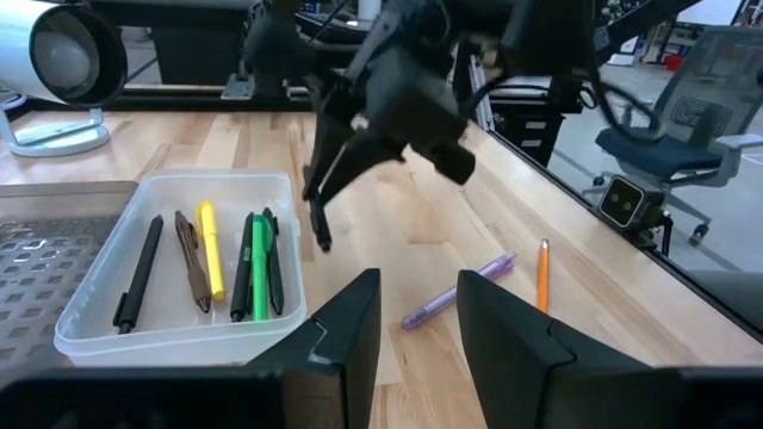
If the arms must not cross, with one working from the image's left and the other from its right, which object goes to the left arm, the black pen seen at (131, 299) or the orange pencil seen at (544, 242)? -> The black pen.
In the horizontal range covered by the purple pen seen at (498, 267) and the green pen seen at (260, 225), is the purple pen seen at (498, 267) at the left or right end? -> Right.
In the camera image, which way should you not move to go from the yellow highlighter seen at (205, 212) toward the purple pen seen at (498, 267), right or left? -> Left.
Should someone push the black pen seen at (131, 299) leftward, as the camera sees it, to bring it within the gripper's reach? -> No.
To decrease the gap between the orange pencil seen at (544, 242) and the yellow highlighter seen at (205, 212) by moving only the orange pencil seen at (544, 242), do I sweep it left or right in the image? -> Left.
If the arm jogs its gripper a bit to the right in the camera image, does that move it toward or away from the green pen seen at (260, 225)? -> Away from.
